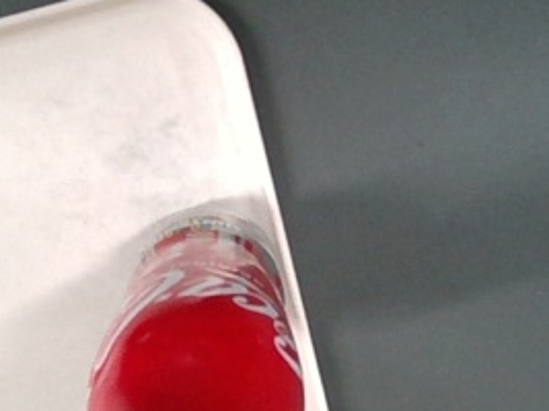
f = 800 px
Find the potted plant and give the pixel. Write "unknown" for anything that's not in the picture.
unknown
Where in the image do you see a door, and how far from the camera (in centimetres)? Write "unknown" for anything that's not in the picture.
unknown
From this vantage point, how far off is the coke bottle at (194, 372)? Give it in centimetres. Write "unknown" for anything that's not in the picture.
The coke bottle at (194, 372) appears at a camera distance of 16.6 cm.
